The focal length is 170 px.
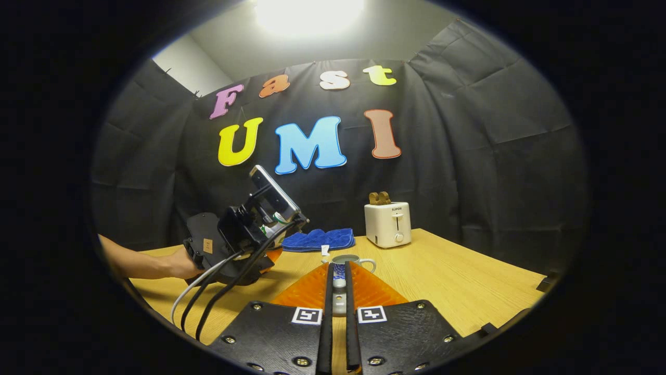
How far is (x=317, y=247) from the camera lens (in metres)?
0.559

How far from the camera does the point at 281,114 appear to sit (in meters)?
0.840

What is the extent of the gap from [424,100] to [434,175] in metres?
0.516

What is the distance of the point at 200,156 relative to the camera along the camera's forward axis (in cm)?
77.8

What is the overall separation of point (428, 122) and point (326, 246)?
86.0 centimetres

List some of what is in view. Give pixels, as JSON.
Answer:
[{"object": "small white teapot lid", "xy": [338, 296]}]

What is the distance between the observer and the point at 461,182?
0.568 m

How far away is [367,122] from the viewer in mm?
799

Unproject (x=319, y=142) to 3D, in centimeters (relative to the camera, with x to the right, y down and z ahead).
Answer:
(-6.9, -27.6, 79.3)

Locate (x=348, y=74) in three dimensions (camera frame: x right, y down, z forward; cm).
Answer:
(10.8, -93.9, 88.9)

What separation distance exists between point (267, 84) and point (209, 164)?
0.793 meters

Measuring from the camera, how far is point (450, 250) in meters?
0.352

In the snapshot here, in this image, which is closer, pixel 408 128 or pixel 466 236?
pixel 466 236

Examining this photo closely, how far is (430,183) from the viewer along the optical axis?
0.708 meters

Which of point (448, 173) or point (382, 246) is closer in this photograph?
point (382, 246)

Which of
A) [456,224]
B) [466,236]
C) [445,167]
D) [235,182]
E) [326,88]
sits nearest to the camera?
[466,236]

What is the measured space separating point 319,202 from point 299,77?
3.405 feet

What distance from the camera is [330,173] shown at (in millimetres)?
777
